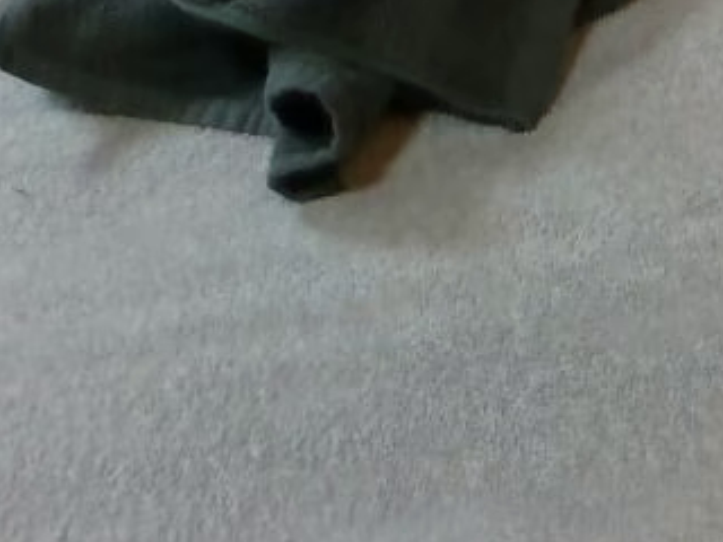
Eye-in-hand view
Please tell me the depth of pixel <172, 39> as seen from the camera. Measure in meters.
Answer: 0.584 m
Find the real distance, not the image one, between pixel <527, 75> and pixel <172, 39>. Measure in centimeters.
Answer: 14.9 cm
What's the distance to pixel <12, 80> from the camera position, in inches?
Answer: 25.5 in
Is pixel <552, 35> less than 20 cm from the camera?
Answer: Nope
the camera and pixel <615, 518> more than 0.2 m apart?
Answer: Yep
